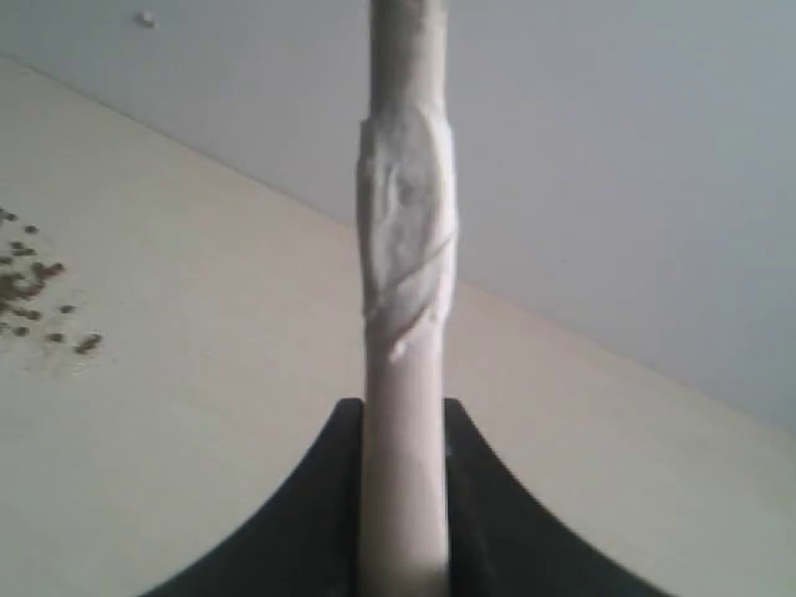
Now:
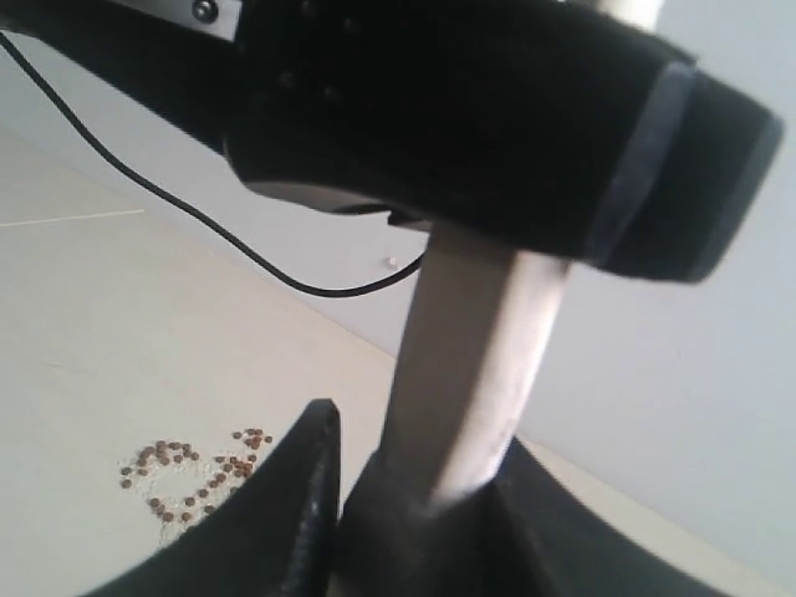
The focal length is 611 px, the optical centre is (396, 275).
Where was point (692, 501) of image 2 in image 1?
[458, 248]
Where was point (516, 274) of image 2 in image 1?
out of view
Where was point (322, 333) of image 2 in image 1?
[78, 111]
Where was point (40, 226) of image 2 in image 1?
out of view
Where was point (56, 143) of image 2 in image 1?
out of view
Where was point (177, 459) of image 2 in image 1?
out of view
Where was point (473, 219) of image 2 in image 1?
moved
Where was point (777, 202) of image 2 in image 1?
out of view
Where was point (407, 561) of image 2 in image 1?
moved
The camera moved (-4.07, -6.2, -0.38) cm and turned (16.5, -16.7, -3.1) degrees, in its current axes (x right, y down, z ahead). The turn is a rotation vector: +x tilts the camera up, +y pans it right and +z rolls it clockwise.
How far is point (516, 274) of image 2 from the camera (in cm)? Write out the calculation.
In image 1: out of view, so can't triangulate
Estimated depth ~ 7.0 cm
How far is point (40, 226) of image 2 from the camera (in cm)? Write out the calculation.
In image 1: out of view, so can't triangulate
Estimated depth ~ 93.2 cm
